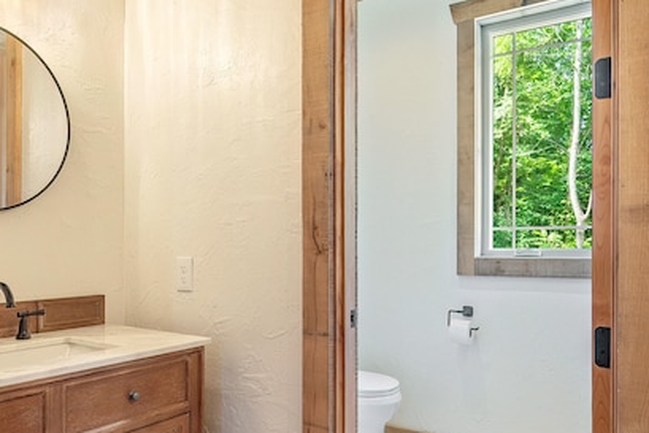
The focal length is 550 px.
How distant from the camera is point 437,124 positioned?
9.93 feet

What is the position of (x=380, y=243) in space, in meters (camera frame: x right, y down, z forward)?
(0.32, 0.16, 3.19)

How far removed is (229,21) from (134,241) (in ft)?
3.01

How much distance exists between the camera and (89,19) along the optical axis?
6.74ft

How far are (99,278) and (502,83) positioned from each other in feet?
7.32

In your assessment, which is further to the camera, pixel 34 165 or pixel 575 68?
pixel 575 68

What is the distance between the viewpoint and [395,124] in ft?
10.4

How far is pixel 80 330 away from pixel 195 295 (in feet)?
1.43

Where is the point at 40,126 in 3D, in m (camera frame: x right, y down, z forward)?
(-0.99, -0.31, 1.87)

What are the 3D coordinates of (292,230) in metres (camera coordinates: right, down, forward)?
(-0.10, 0.05, 1.70)

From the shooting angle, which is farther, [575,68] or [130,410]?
[575,68]

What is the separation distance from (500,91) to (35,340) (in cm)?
248

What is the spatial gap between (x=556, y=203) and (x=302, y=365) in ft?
5.80

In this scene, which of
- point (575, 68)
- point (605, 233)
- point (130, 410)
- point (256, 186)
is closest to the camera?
point (605, 233)

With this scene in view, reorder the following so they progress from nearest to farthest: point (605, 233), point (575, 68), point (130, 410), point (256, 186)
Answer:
1. point (605, 233)
2. point (130, 410)
3. point (256, 186)
4. point (575, 68)

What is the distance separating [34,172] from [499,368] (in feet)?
7.55

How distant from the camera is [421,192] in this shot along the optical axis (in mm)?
3067

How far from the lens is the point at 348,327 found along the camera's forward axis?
1635mm

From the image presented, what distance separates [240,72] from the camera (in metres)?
1.84

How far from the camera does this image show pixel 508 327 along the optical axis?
109 inches

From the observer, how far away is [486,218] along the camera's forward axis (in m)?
2.95

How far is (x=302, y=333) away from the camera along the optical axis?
1.66 meters

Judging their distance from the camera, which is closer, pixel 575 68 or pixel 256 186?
pixel 256 186
